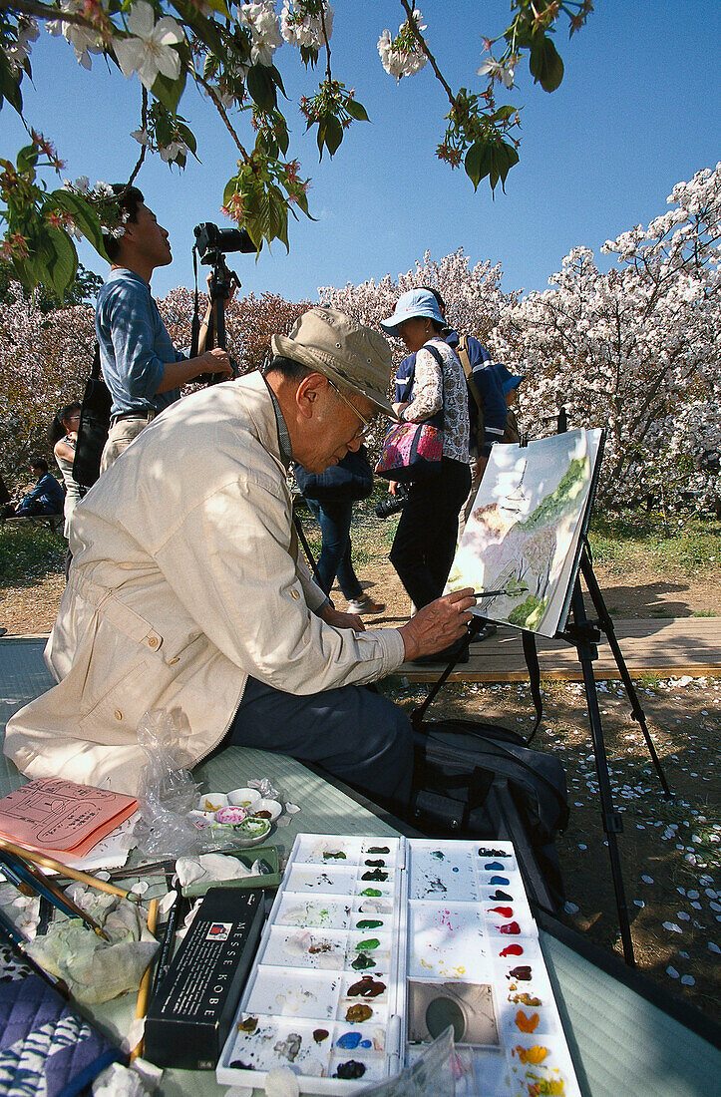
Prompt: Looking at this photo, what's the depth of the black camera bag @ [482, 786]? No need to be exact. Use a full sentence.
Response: The distance between the lens and the black camera bag @ [482, 786] is 109cm.

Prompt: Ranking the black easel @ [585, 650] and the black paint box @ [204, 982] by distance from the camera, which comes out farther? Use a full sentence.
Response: Seen from the camera, of the black easel @ [585, 650] and the black paint box @ [204, 982] the further one is the black easel.

